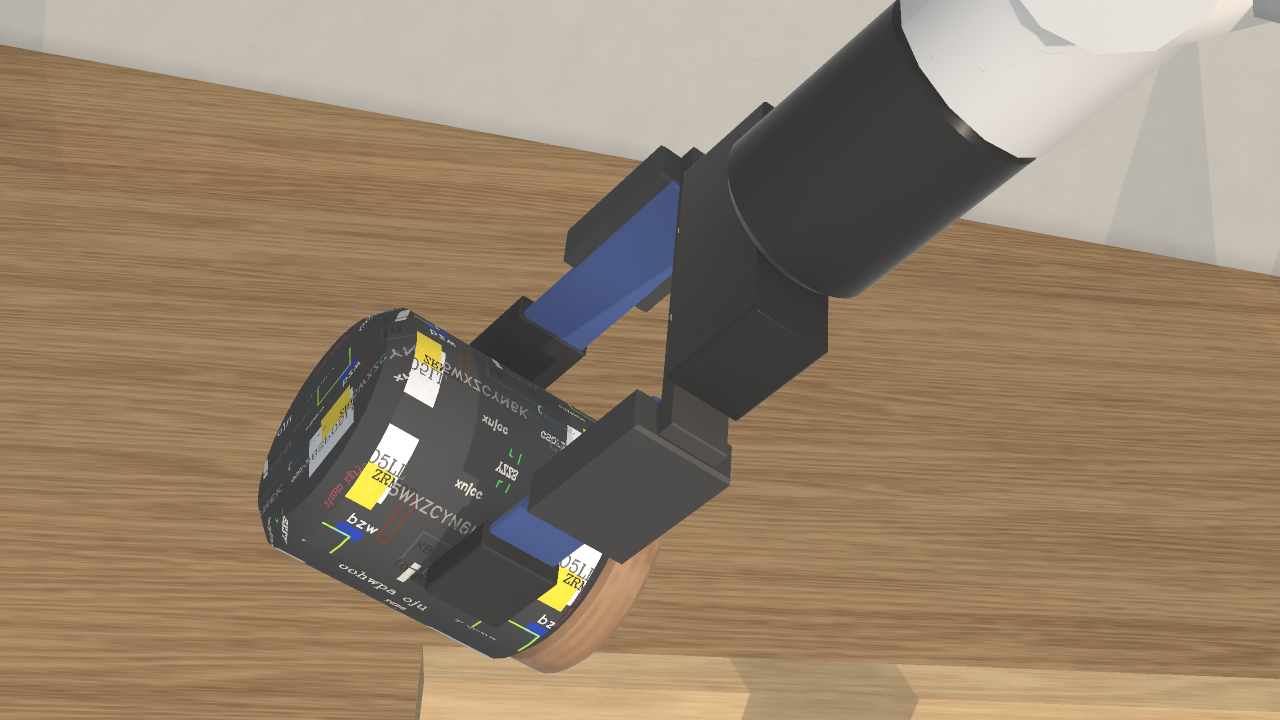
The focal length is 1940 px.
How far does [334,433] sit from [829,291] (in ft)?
0.506

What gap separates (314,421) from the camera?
0.572 meters

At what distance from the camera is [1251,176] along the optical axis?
3.601 meters

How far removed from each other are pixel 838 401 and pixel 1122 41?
2671 millimetres

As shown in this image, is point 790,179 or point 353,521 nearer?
point 790,179

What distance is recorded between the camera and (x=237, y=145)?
3.517 meters

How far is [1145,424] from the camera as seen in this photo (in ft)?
10.324

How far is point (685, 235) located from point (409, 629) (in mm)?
1977

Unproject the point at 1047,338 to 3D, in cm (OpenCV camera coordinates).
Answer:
(70.4, -3.7, 334.7)

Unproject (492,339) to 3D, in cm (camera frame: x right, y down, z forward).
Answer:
(-4.6, -0.6, 59.9)

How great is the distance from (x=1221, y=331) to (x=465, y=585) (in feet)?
10.252

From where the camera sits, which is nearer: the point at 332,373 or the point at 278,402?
the point at 332,373

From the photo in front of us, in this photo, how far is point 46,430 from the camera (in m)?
2.686

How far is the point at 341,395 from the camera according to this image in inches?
22.18

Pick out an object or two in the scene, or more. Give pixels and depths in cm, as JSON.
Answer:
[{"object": "jar", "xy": [429, 477], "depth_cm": 54.2}]

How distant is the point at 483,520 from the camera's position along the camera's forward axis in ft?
1.806

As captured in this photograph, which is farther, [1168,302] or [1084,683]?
[1168,302]

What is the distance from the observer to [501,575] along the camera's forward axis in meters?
0.536
